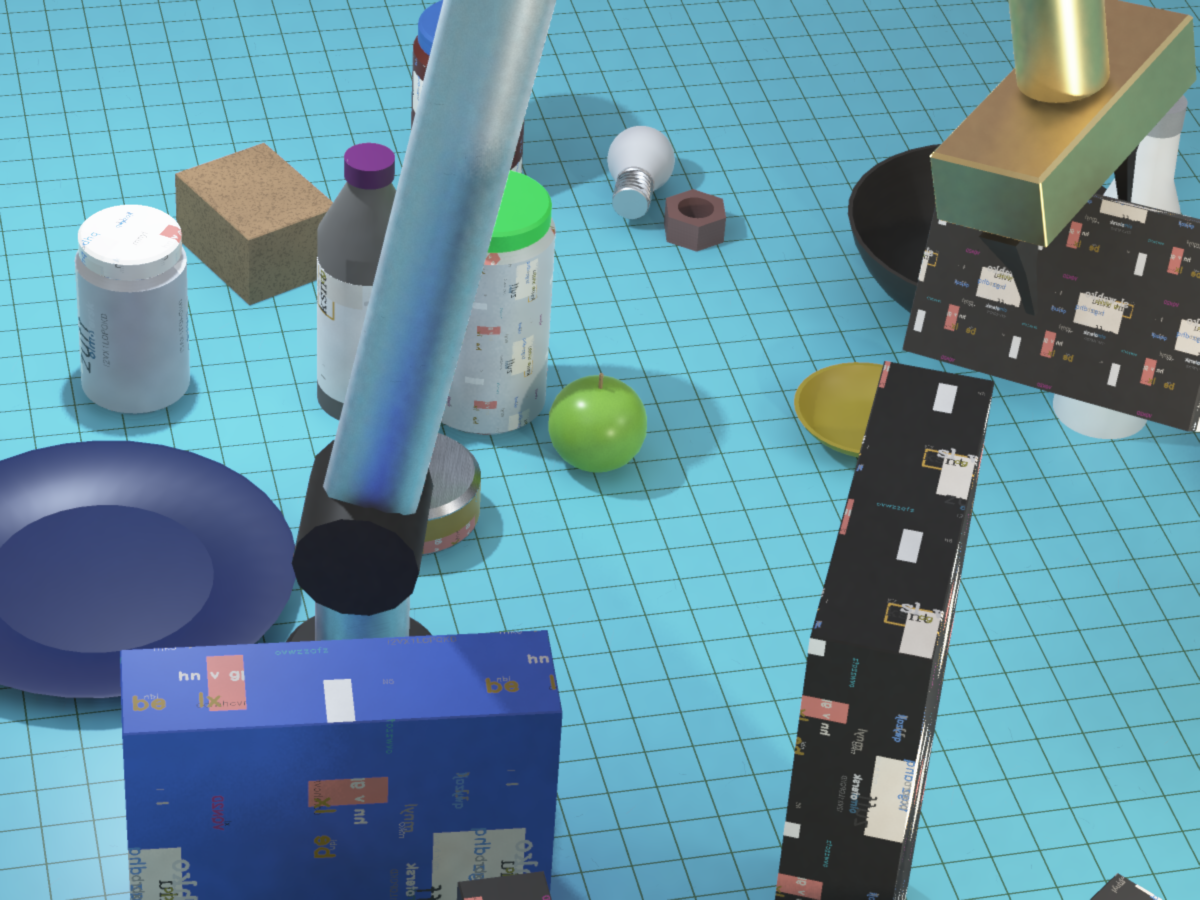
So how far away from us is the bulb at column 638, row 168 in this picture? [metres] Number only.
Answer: 2.13
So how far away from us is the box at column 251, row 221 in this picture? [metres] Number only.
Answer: 2.03
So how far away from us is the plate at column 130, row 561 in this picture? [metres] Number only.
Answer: 1.84
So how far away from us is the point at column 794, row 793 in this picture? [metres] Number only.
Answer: 1.38
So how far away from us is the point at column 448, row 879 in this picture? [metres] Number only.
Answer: 1.60
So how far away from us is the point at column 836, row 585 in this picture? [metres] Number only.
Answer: 1.35
